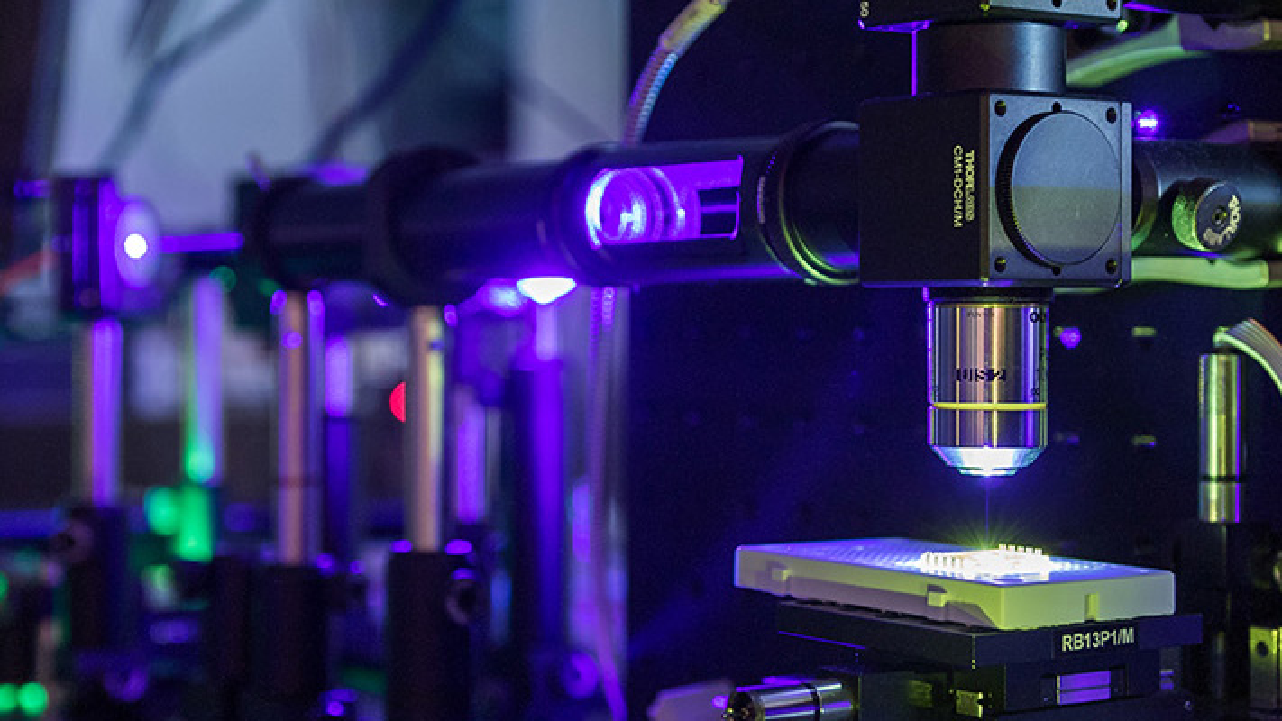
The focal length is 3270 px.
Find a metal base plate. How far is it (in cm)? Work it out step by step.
Location: (951, 586)
Endpoints: (734, 565), (1167, 601)
Span in pixels = √((1167 - 734)² + (601 - 565)²) = 434 px
True span ≈ 9.1 cm
Distance from the camera = focal length · true span / span in pixels = 3270 · 9.1 / 434 = 68.6 cm
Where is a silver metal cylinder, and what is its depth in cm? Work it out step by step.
Location: (300, 428)
Endpoints: (300, 291), (300, 563)
Span in pixels = 563 - 291 = 272 px
True span ≈ 8.0 cm
Distance from the camera = focal length · true span / span in pixels = 3270 · 8.0 / 272 = 96.2 cm
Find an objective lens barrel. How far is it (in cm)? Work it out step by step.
Location: (988, 381)
Endpoints: (988, 296), (988, 474)
Span in pixels = 474 - 296 = 178 px
True span ≈ 3.7 cm
Distance from the camera = focal length · true span / span in pixels = 3270 · 3.7 / 178 = 68.0 cm
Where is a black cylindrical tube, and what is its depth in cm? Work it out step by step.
Location: (572, 209)
Endpoints: (244, 240), (855, 204)
Span in pixels = √((855 - 244)² + (240 - 204)²) = 612 px
True span ≈ 14.8 cm
Distance from the camera = focal length · true span / span in pixels = 3270 · 14.8 / 612 = 79.1 cm
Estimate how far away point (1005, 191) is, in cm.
64.2
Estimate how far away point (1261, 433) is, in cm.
74.3
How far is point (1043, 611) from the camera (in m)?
0.665
